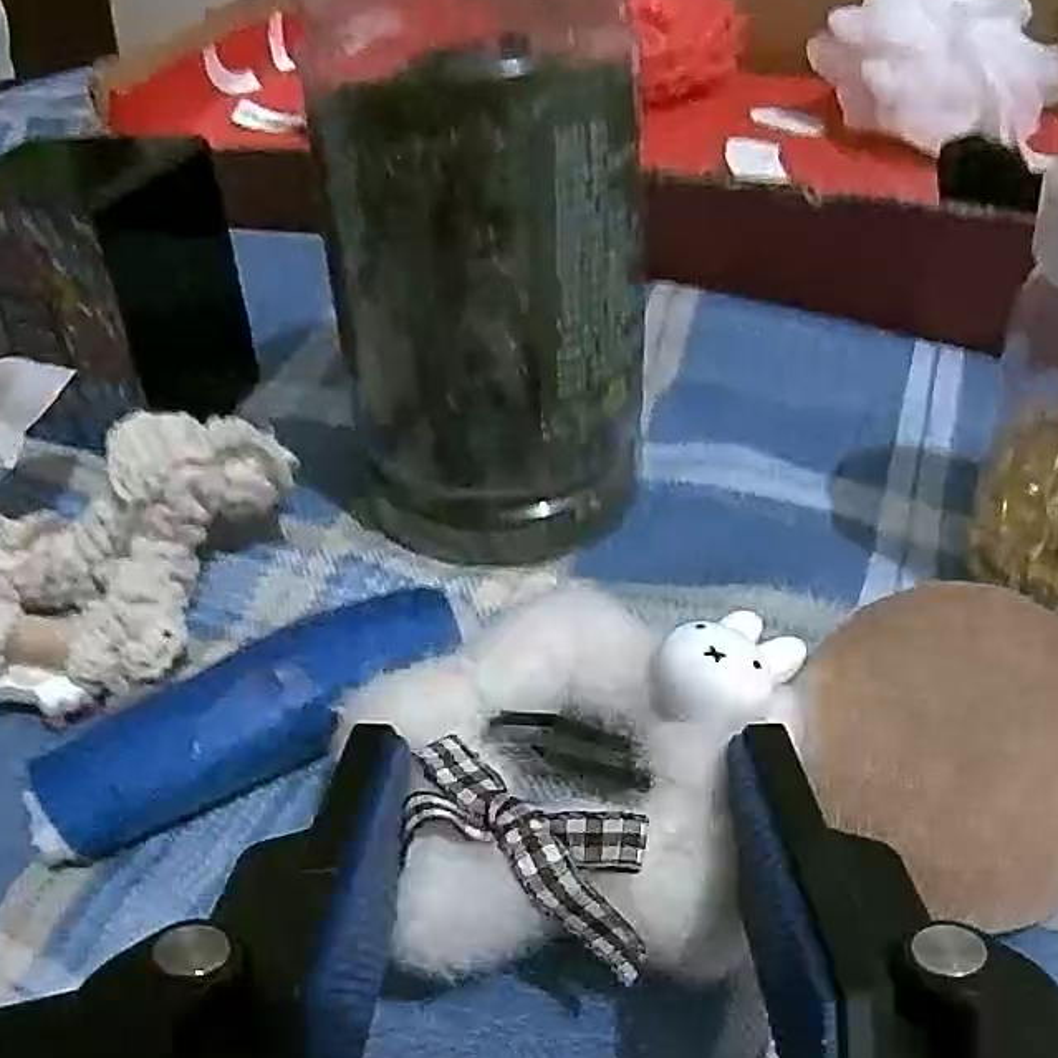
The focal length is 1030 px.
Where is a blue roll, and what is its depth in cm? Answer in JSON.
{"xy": [234, 726], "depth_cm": 14.4}
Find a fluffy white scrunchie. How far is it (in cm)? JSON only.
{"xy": [86, 598], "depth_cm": 17.4}
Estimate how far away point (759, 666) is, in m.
0.126
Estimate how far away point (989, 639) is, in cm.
13.8
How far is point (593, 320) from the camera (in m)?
0.170
